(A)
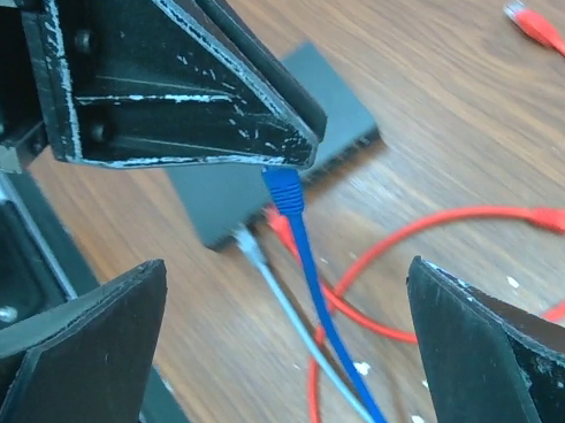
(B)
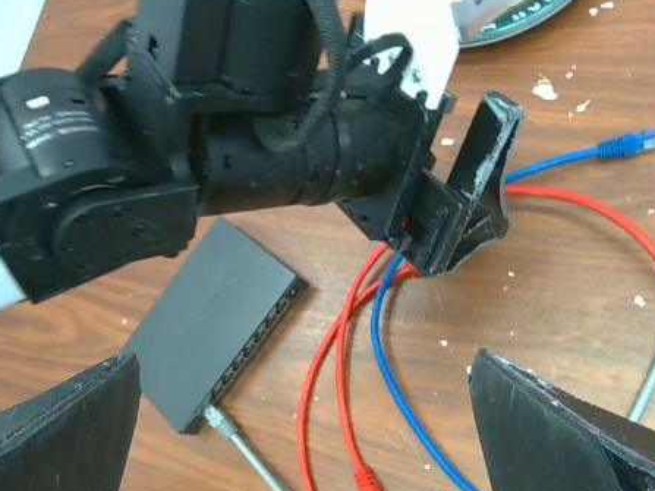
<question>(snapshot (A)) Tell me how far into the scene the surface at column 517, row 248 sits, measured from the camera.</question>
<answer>30cm</answer>
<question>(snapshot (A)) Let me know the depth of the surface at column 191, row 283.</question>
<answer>37cm</answer>
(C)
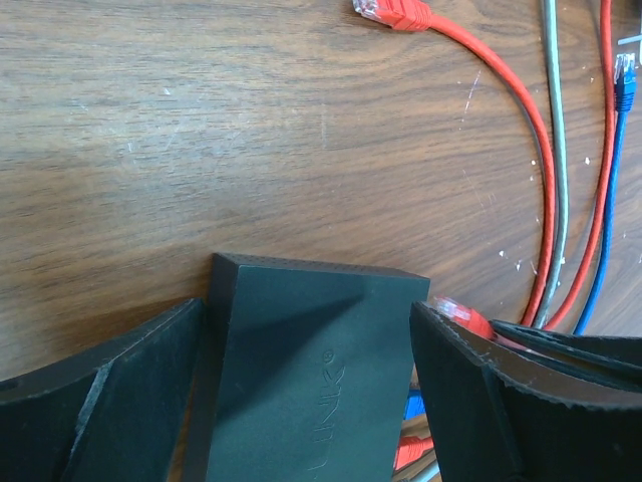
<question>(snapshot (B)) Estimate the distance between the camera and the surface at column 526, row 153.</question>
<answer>44cm</answer>
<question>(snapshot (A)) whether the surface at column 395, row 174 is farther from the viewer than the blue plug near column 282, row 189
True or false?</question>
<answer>true</answer>
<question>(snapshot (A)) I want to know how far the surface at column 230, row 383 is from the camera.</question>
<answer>33cm</answer>
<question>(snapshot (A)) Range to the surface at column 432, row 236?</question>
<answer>32cm</answer>
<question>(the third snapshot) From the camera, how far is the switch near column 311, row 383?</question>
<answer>16cm</answer>
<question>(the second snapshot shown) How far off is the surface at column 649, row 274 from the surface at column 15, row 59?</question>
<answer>78cm</answer>
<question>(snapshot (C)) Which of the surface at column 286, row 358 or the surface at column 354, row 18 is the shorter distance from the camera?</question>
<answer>the surface at column 286, row 358</answer>
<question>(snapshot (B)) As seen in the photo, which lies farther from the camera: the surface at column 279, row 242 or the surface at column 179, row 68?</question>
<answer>the surface at column 279, row 242</answer>
